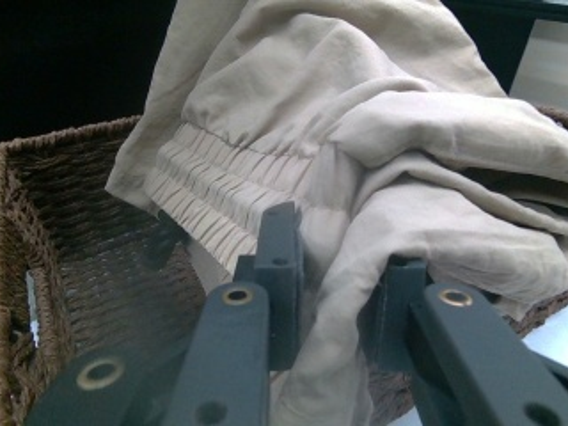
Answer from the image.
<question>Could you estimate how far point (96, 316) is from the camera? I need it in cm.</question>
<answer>29.8 cm</answer>
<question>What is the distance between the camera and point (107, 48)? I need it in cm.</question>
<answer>90.0 cm</answer>
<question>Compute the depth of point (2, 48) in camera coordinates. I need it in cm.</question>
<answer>81.9 cm</answer>
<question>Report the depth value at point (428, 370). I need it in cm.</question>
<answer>6.9 cm</answer>
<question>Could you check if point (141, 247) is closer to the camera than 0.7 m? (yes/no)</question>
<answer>yes</answer>
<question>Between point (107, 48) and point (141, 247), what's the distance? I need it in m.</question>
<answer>0.732 m</answer>
